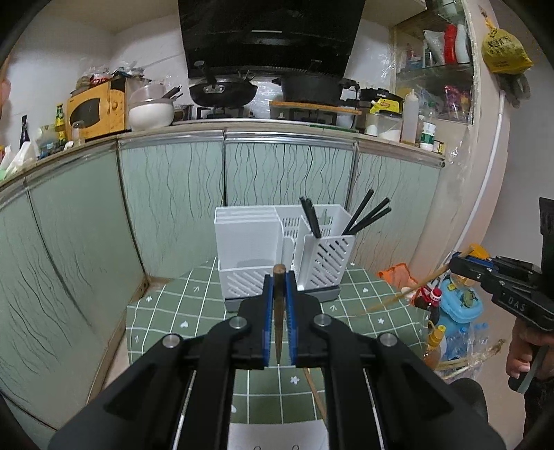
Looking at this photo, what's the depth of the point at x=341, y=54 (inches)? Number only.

31.6

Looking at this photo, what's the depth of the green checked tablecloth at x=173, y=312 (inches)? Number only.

14.2

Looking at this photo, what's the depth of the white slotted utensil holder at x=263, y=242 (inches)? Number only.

13.5

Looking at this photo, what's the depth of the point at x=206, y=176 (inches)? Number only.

27.6

